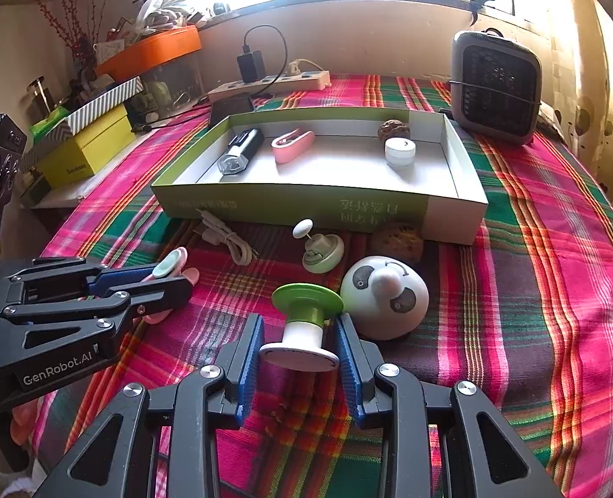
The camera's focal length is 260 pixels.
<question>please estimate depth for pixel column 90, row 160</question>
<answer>Pixel column 90, row 160 sits about 34.6 cm away.</answer>
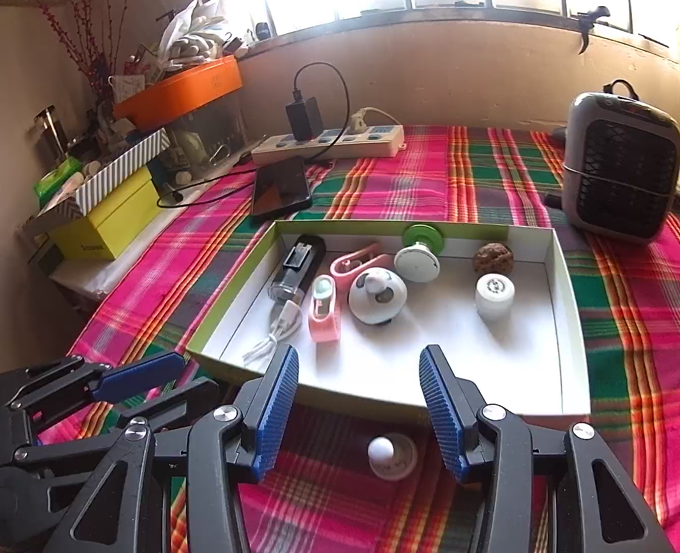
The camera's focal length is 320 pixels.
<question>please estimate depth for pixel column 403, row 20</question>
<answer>Pixel column 403, row 20 sits about 40.1 cm away.</answer>
